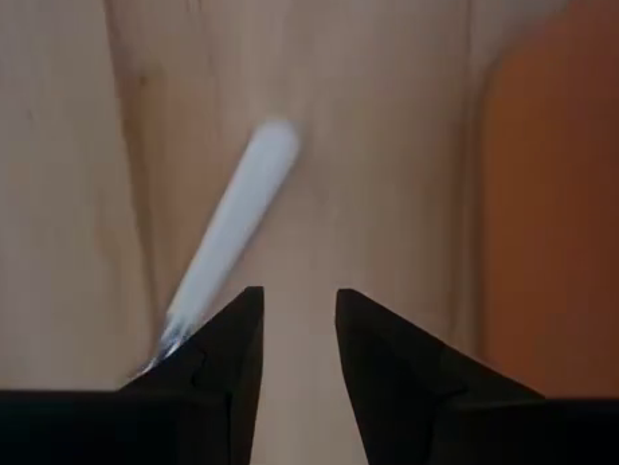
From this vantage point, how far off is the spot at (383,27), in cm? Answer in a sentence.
It's about 17.2 centimeters away.
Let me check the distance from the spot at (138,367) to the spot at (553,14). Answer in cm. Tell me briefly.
Around 22.8 centimeters.
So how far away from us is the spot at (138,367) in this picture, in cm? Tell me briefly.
Roughly 17.0 centimeters.
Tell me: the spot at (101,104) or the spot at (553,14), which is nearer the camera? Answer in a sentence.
It's the spot at (101,104).
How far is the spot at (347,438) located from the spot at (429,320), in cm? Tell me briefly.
Roughly 6.9 centimeters in a straight line.
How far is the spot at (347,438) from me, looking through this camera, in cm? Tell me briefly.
Estimated at 21.0 centimeters.
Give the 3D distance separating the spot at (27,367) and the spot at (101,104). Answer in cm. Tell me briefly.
Estimated: 10.4 centimeters.
